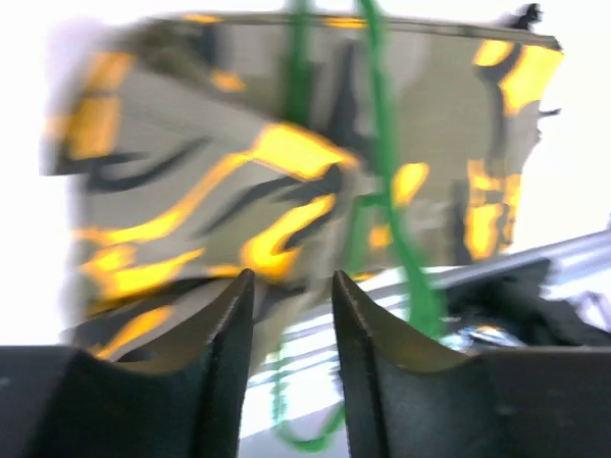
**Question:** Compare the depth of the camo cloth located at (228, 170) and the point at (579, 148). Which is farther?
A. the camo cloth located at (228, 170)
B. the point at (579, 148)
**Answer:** B

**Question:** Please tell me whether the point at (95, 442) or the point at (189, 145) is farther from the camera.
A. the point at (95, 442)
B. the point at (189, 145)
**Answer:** B

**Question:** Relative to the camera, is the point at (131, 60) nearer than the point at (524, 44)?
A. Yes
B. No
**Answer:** A

